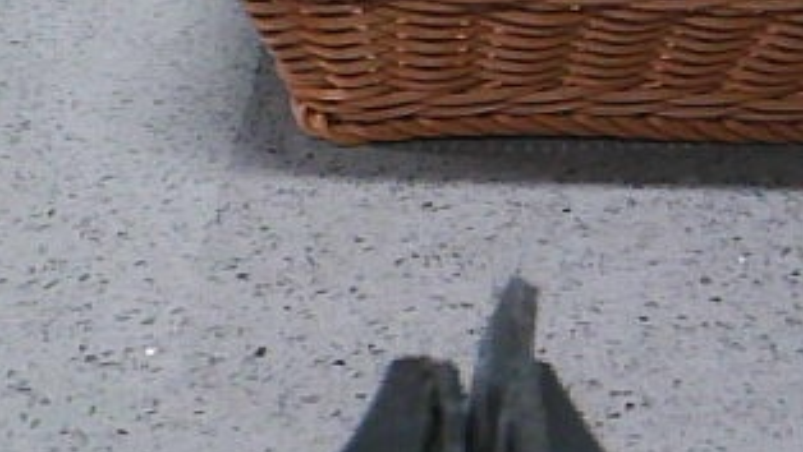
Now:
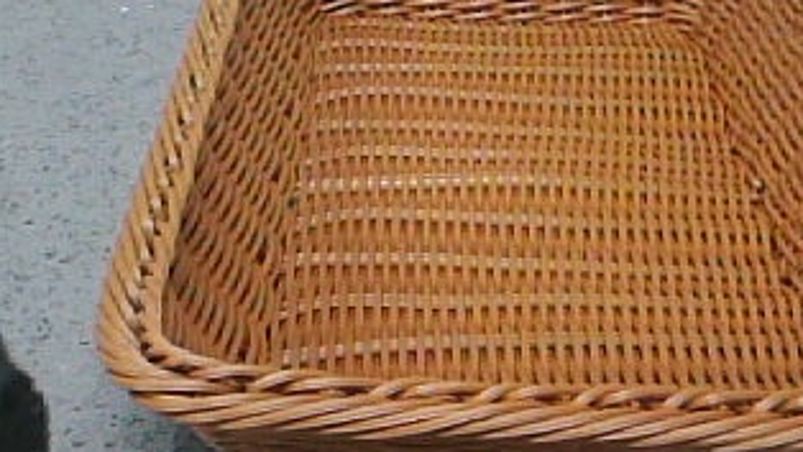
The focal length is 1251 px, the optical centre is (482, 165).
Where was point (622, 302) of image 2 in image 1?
hidden
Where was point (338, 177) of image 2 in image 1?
out of view
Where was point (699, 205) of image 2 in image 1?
out of view
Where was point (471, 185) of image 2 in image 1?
out of view
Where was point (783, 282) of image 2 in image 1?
out of view
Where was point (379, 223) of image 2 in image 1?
out of view
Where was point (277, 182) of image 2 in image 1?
out of view
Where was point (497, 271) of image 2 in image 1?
out of view
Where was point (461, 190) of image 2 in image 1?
out of view
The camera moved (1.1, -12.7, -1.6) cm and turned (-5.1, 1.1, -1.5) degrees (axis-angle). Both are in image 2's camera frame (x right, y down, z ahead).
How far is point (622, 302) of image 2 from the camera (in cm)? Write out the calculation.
Match in image 1: hidden, so can't triangulate
Depth by eye ≈ 40.5 cm
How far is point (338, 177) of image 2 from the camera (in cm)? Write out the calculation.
Match in image 1: out of view, so can't triangulate
Depth by eye ≈ 45.2 cm
